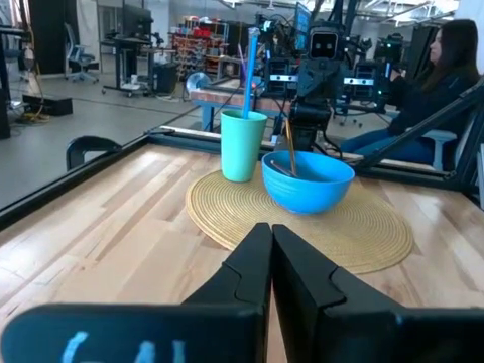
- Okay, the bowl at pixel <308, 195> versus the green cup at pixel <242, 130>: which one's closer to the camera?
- The bowl is nearer.
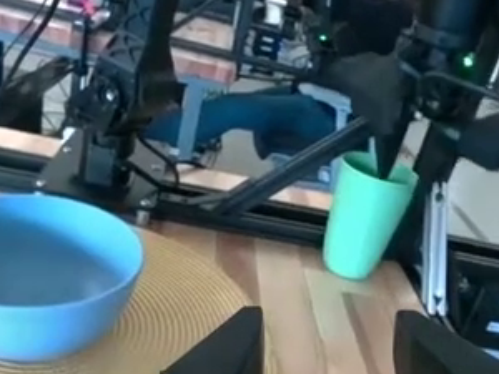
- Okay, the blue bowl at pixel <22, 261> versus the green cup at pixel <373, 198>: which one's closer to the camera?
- The blue bowl is nearer.
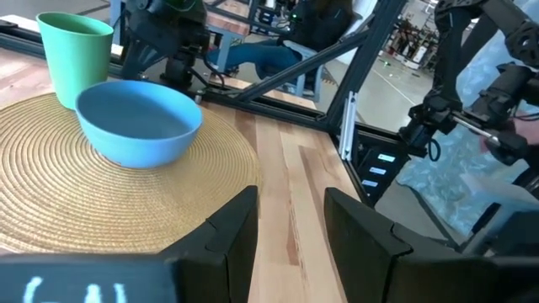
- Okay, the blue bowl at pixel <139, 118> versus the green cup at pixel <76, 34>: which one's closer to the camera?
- The green cup is nearer.
